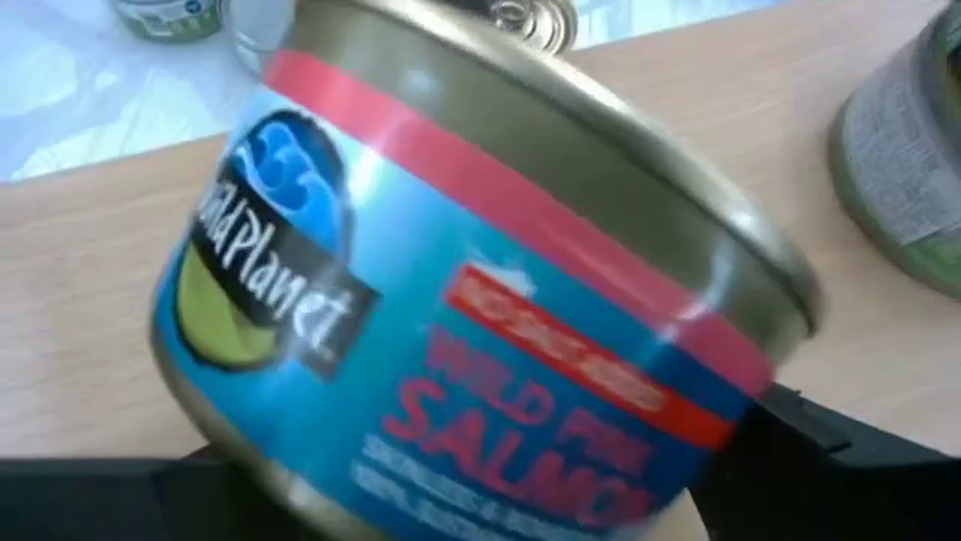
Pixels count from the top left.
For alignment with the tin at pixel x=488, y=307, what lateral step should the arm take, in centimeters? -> left 1.0 centimeters
